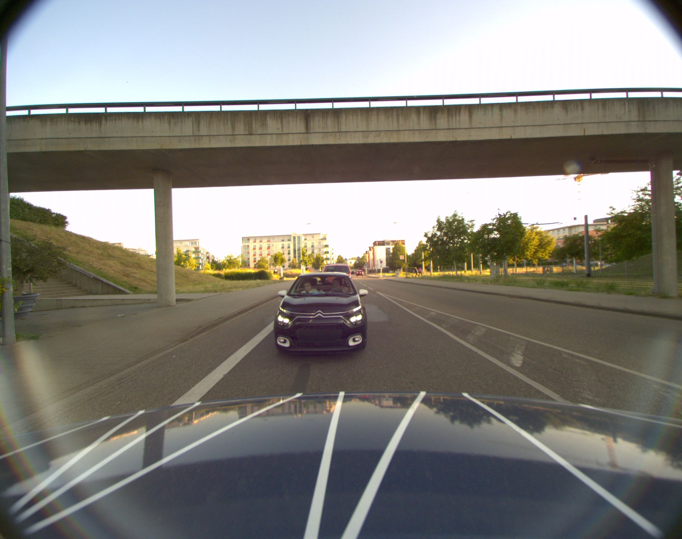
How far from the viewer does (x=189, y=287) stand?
20.0 metres

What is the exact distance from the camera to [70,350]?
4.99 m

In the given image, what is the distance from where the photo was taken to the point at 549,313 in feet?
27.7

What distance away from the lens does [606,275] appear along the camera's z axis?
973 inches

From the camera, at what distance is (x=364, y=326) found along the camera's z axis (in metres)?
4.17

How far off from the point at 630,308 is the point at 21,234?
105 feet

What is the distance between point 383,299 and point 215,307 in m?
7.95

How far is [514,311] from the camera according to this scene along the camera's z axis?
9.01 m

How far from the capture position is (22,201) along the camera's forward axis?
17.6 meters

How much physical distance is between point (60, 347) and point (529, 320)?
476 inches

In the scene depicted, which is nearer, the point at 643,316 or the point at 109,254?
the point at 643,316

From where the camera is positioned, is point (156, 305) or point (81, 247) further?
point (81, 247)

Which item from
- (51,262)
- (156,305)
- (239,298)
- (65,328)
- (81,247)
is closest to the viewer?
(65,328)

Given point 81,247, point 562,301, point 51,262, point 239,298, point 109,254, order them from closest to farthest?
point 51,262, point 562,301, point 239,298, point 81,247, point 109,254

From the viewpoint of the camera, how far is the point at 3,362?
437cm

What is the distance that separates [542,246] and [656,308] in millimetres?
46916

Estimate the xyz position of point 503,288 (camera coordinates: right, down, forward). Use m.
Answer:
(11.04, 1.08, 16.40)

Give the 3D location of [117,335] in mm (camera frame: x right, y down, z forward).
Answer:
(-5676, 1585, 6047)

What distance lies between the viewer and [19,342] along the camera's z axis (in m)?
5.26

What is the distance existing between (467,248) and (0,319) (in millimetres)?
29239

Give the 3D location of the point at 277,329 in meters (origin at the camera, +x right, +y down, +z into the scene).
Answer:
(-1.10, 0.97, 4.08)

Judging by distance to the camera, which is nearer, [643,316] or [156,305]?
[643,316]

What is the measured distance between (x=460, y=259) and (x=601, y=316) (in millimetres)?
21420
